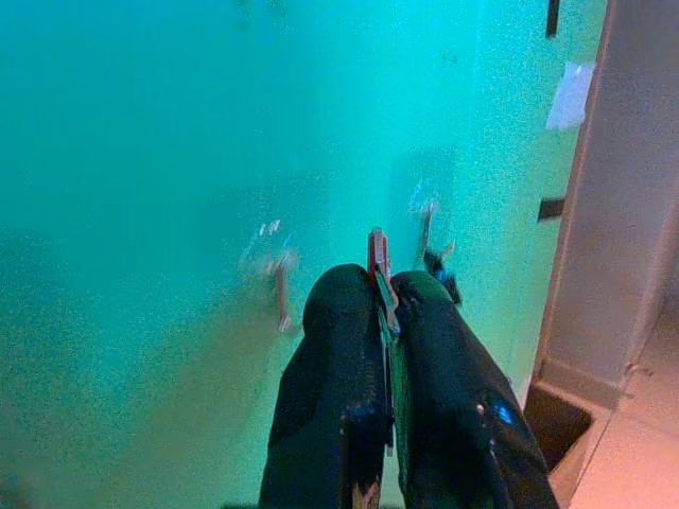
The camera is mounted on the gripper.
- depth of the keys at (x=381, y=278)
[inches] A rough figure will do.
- 4 inches
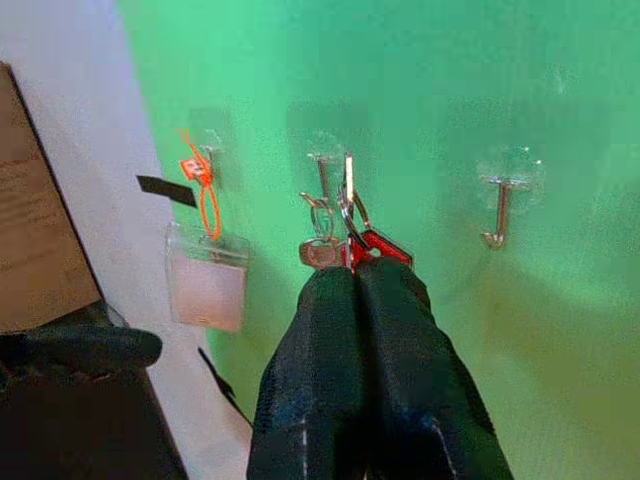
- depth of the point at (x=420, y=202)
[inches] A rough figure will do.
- 5 inches
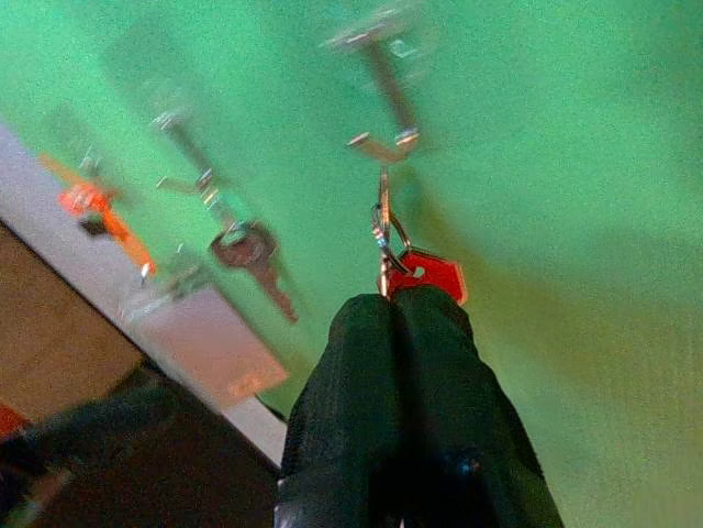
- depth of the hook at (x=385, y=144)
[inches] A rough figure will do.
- 4 inches
